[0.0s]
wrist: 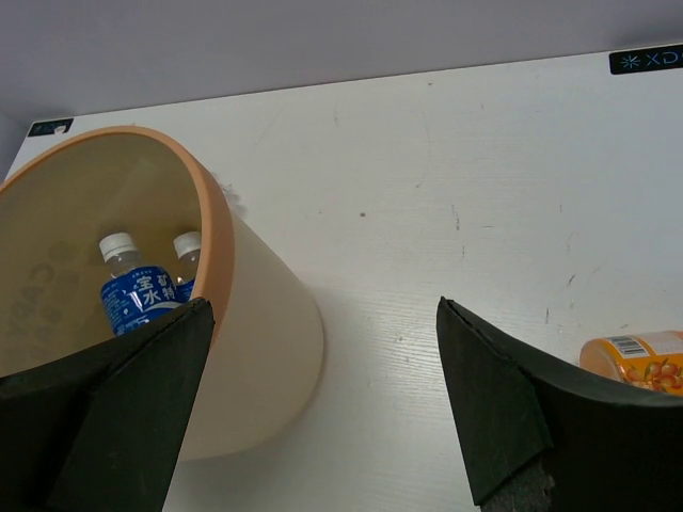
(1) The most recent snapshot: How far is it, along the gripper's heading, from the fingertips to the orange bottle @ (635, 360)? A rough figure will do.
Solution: 5 cm
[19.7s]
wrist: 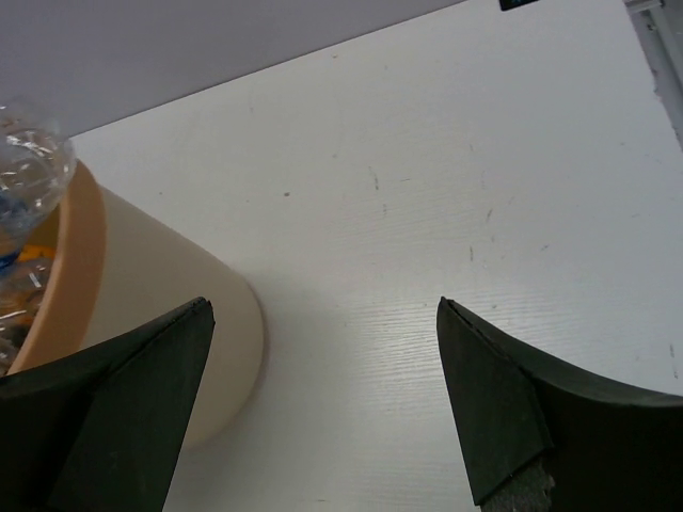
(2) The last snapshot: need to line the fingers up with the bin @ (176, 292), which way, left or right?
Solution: Left
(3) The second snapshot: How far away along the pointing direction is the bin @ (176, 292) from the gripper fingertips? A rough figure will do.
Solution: 10 cm
